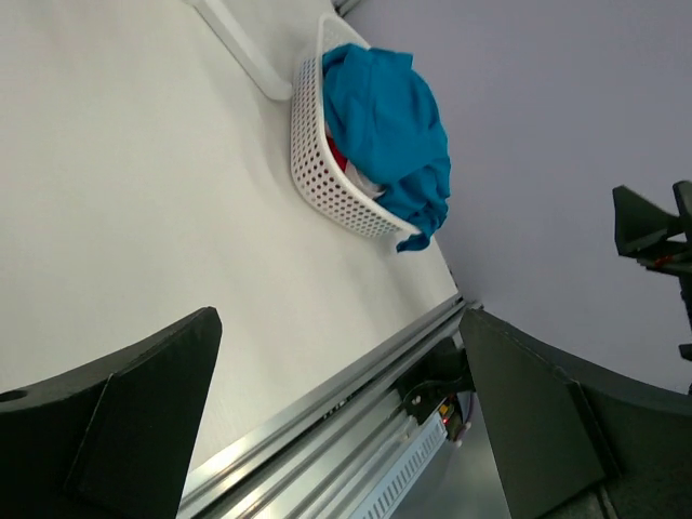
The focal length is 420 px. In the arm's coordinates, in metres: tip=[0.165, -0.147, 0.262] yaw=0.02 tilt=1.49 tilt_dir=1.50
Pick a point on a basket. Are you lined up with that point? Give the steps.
Basket: pixel (324, 184)
Where the gripper would land if lowered vertically: (79, 424)
Offset right in the image ≈ 0.166 m
Offset up in the image ≈ 0.310 m
Image right, in the arm's axes = (cos(yaw), sin(yaw)) = (cos(0.02), sin(0.02)) = (1.000, 0.020)
Image up, in the arm's axes = (-sin(yaw), cos(yaw)) = (-0.020, 1.000)
Move = offset right × image right + offset up × image up = 0.166 × (1.000, 0.020) + 0.310 × (-0.020, 1.000) = (0.160, 0.313) m
Goal = tip + move = (0.165, -0.147) + (0.160, 0.313) = (0.325, 0.166) m
Length of the move = √(0.160² + 0.313²) = 0.352 m
Lined up (within 0.02 m)? 0.352 ≥ 0.02, so no
